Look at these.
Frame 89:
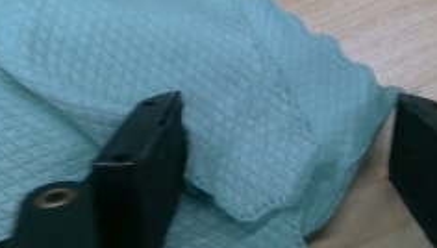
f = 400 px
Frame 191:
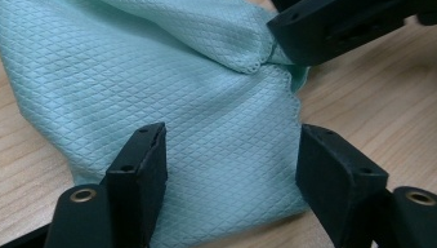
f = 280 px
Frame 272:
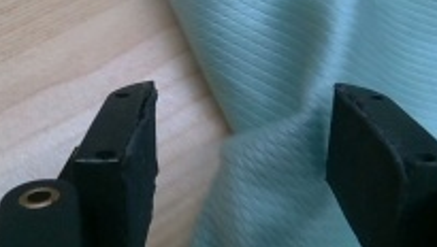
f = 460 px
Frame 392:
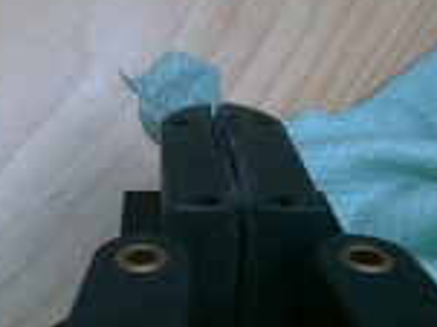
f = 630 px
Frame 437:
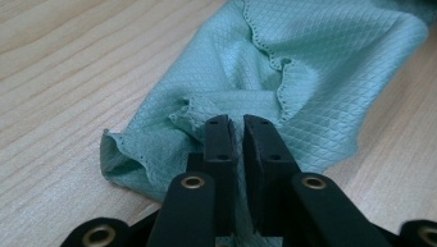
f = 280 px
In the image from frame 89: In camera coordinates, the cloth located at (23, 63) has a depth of 9.4 cm.
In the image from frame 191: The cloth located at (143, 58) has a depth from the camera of 10.0 cm.
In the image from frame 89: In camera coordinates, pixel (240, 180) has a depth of 9.1 cm.
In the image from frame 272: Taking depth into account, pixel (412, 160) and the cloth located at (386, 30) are 9.3 cm apart.
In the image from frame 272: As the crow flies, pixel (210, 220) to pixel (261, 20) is 6.1 cm.
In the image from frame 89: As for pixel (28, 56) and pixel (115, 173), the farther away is pixel (28, 56).
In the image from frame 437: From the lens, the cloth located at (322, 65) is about 12.0 cm away.
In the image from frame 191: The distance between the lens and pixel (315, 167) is 8.1 cm.
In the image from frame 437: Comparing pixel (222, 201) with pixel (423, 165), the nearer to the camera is pixel (222, 201).
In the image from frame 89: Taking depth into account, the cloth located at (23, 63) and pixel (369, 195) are 9.1 cm apart.
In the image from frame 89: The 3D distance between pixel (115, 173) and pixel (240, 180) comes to 3.2 cm.
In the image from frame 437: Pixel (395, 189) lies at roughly 12.2 cm from the camera.
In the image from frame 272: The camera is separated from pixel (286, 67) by 13.1 cm.
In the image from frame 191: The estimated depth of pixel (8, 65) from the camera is 8.4 cm.
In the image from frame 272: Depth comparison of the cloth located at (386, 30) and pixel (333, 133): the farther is the cloth located at (386, 30).
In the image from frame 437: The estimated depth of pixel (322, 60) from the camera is 12.0 cm.
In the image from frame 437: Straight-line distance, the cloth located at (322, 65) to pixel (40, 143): 12.0 cm.
